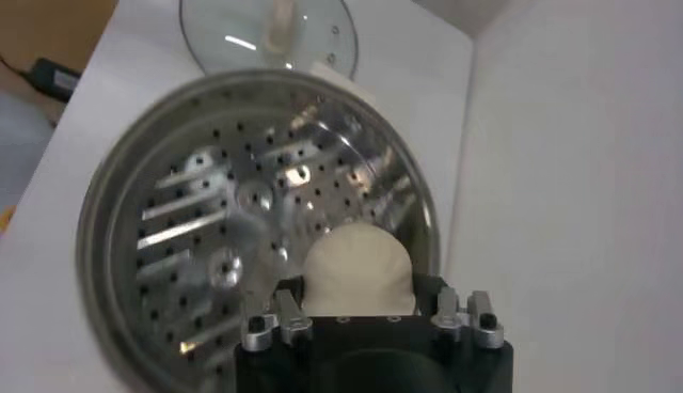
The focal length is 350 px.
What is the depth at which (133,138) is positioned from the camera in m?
0.257

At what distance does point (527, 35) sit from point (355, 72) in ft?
1.040

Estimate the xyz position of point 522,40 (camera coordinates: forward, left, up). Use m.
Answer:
(0.631, -0.323, 0.295)

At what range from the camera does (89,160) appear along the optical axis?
0.431m

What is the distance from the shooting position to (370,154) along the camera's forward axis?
38.5cm

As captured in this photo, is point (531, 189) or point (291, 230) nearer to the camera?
point (291, 230)

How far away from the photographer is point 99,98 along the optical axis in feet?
1.474

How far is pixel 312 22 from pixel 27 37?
40.16 inches

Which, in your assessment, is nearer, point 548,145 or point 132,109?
point 132,109

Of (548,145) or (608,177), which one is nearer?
(608,177)

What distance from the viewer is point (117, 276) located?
0.289m

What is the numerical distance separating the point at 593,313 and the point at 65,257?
0.605 meters

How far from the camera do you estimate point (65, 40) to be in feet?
3.554

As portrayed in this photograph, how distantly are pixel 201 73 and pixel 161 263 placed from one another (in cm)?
31.7

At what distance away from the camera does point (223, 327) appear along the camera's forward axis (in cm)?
32.0

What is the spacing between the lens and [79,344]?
0.392 metres

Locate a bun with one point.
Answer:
[358,272]

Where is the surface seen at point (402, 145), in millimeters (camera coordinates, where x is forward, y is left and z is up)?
(354, -59, 58)
